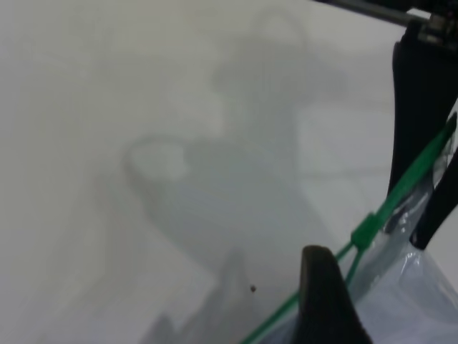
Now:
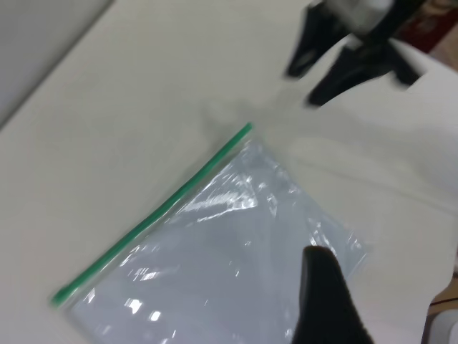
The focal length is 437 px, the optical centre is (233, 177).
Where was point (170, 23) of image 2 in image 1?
out of view
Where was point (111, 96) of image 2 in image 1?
out of view
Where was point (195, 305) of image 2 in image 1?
out of view
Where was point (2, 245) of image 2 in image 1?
out of view
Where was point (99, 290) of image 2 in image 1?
out of view
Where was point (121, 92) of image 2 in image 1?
out of view
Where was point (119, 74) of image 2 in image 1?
out of view
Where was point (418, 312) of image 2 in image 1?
out of view
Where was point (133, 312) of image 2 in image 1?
out of view
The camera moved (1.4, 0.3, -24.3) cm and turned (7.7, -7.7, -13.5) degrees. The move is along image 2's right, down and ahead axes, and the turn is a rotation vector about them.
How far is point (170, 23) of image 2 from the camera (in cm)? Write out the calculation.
Same point in image 1: out of view, so can't triangulate
Depth by eye ≈ 62.9 cm
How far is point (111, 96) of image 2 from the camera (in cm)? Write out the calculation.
Same point in image 1: out of view, so can't triangulate
Depth by eye ≈ 56.4 cm
